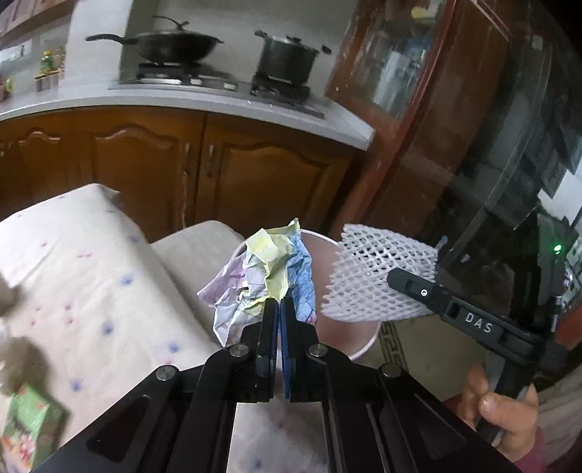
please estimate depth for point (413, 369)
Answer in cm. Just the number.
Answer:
99.5
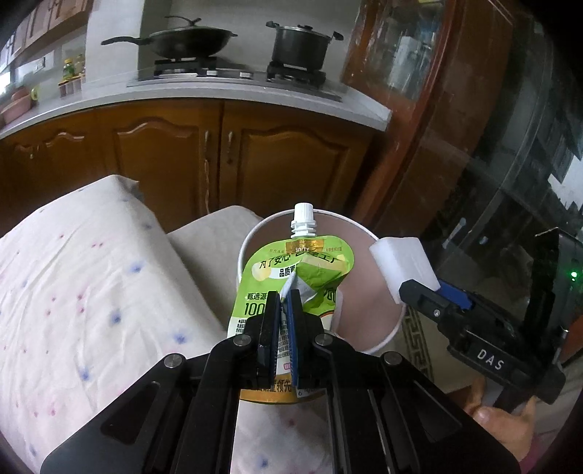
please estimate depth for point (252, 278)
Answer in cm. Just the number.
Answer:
14.6
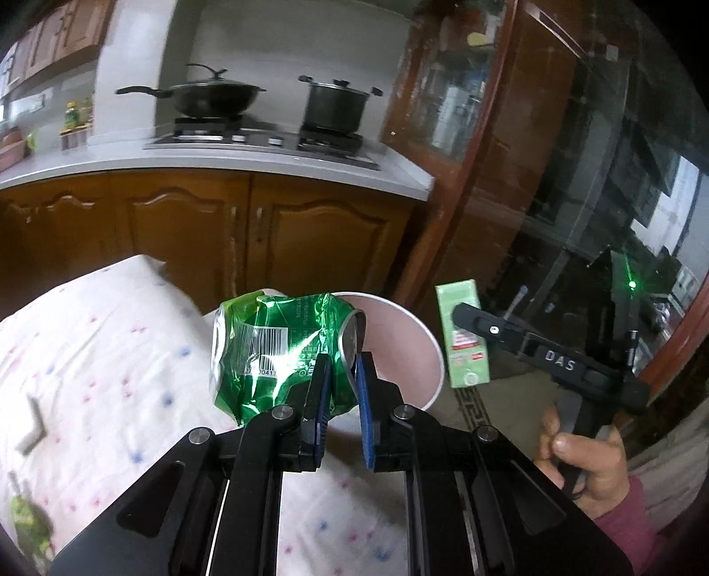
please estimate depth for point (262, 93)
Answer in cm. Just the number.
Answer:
90.1
